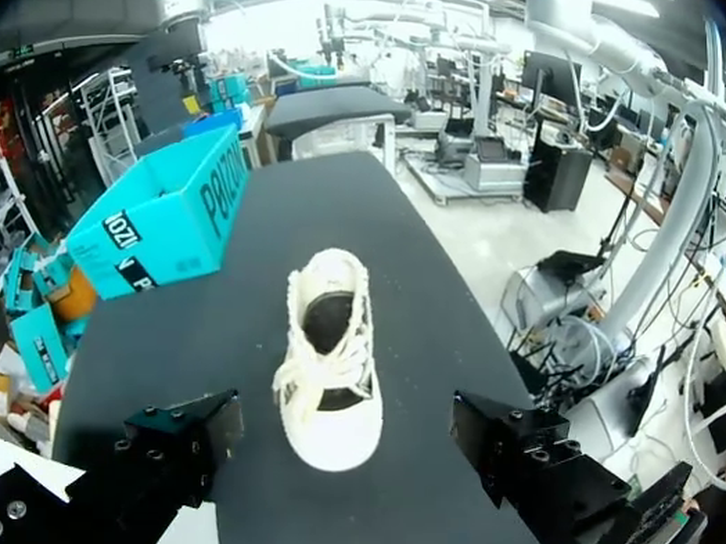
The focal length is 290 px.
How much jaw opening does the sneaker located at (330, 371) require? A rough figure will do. About 81 millimetres, judging by the image.
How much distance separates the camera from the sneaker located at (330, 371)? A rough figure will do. Roughly 240 millimetres.
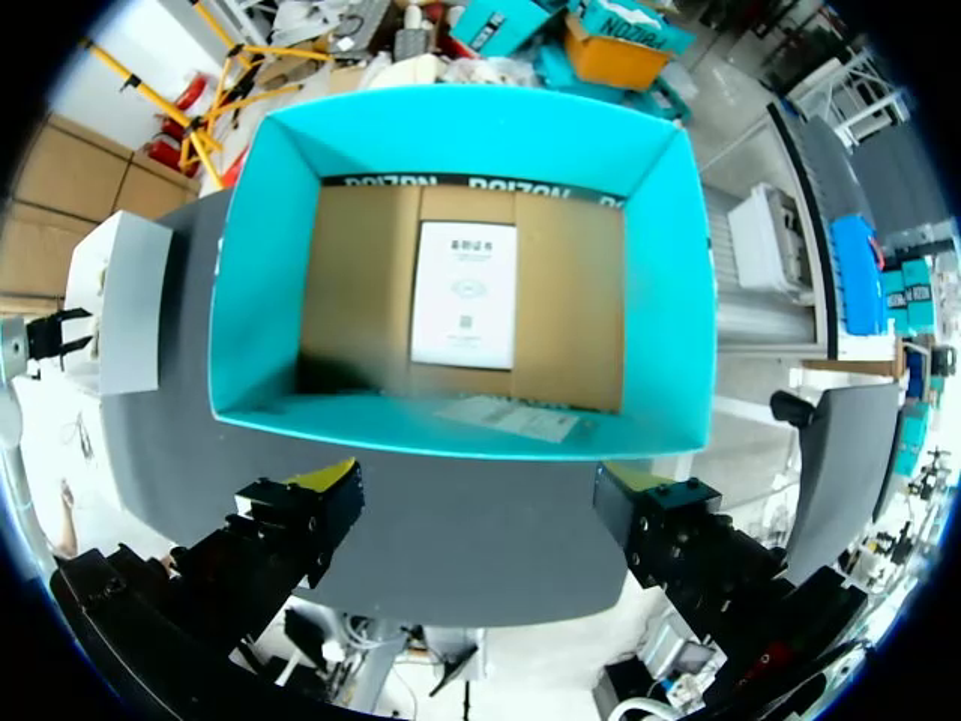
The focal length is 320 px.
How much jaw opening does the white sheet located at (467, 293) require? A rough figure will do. About 111 millimetres, judging by the image.
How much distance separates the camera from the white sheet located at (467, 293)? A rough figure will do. Roughly 345 millimetres.
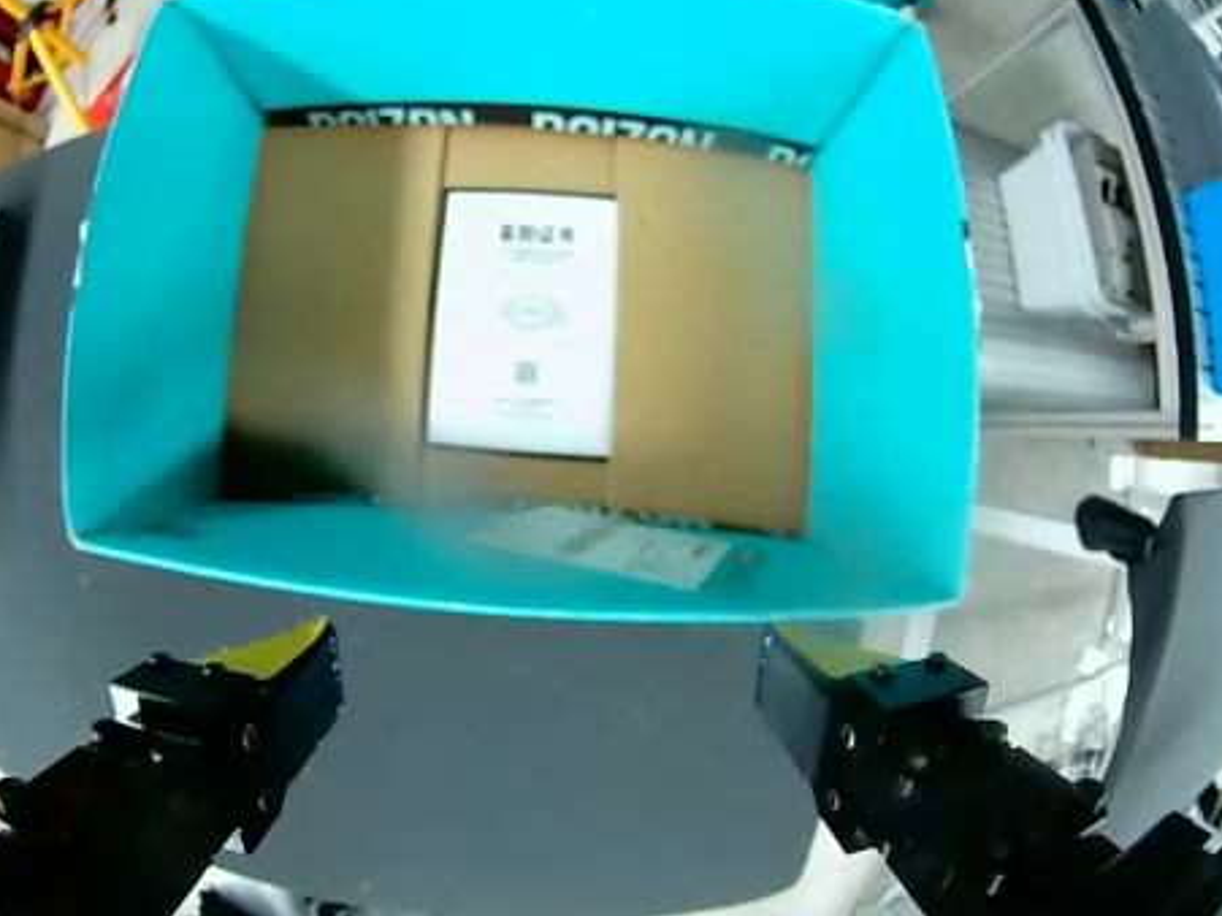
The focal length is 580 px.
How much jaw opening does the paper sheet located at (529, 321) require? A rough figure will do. About 113 millimetres, judging by the image.
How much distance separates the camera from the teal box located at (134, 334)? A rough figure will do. Roughly 234 millimetres.
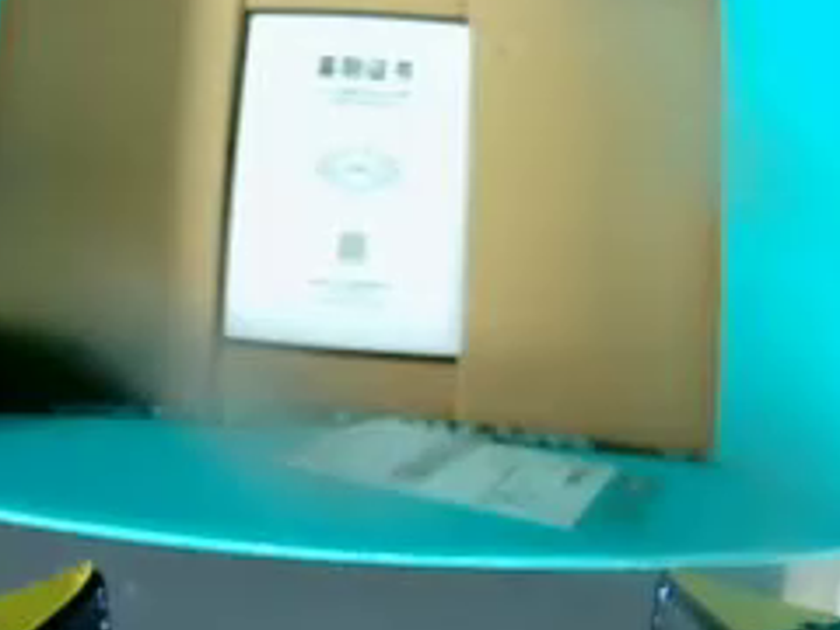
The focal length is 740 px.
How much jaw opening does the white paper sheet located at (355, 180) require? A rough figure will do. About 111 millimetres, judging by the image.
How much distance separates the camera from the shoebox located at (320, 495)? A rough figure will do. Roughly 235 millimetres.
